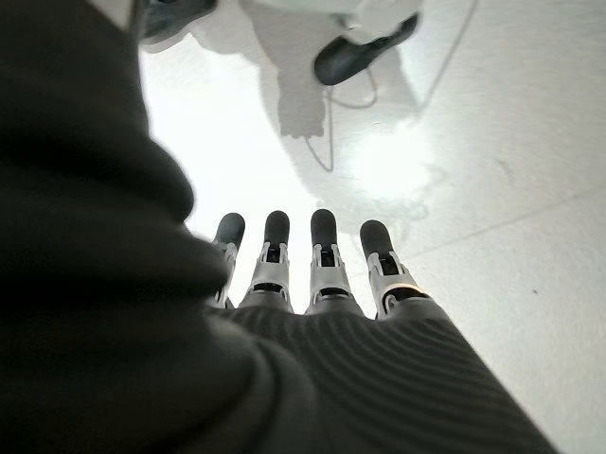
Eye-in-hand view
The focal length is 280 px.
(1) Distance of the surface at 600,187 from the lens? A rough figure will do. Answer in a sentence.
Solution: The camera is 49 centimeters from the surface at 600,187.
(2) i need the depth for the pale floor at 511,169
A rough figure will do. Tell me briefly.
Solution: 51 centimeters.
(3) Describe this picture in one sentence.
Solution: A robot hand with four dark-tipped metallic fingers and a ribbed black covering is seen from its wrist above a pale, shiny floor, with dark footwear or feet and a shadow near the top.
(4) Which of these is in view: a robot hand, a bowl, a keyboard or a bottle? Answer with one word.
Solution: Hand
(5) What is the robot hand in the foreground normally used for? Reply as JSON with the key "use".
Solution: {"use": "grasping and handling objects"}
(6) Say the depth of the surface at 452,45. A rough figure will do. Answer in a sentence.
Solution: That's 48 centimeters.
